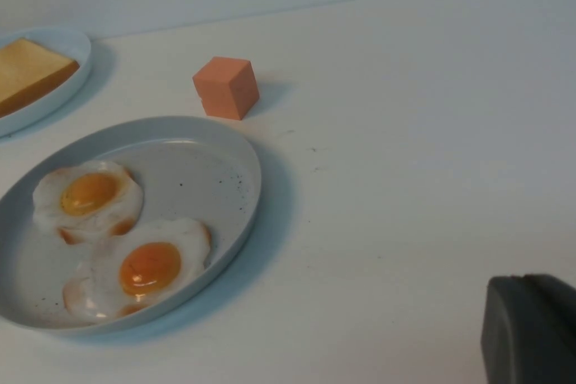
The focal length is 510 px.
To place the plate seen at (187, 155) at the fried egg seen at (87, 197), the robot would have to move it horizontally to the left in the image.
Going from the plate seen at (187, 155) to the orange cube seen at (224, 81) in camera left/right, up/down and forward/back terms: 27 mm right, 63 mm up and 15 mm forward.
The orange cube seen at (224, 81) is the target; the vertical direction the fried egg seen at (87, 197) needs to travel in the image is up.
